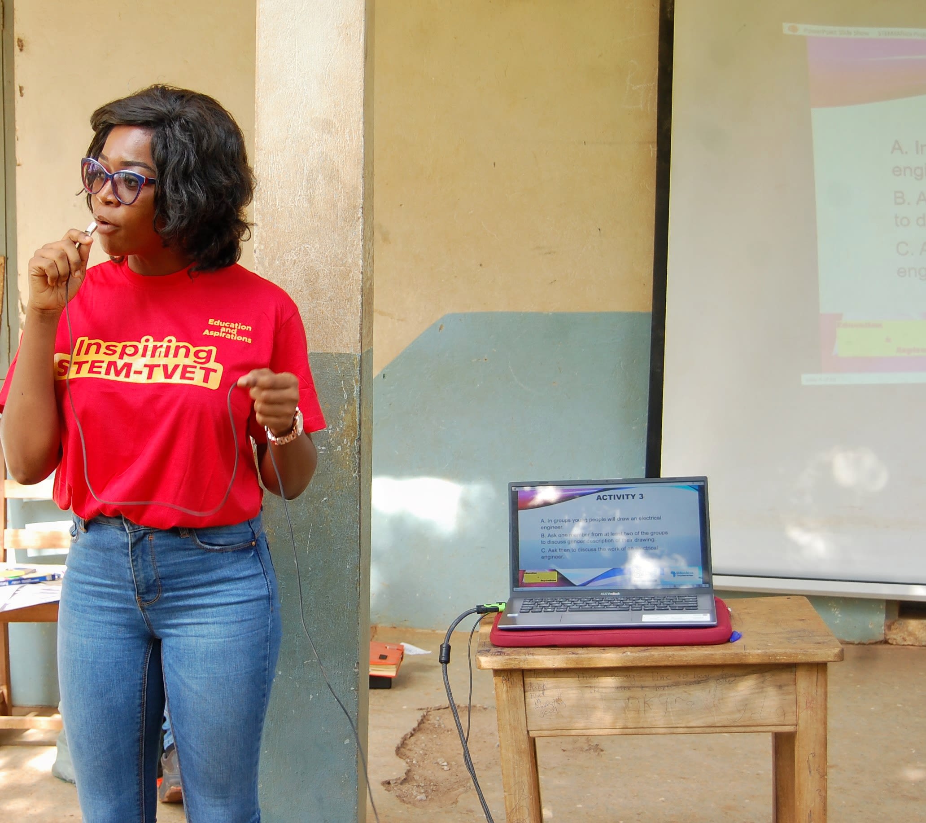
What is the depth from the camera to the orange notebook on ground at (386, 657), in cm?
390.2
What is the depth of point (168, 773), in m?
2.893
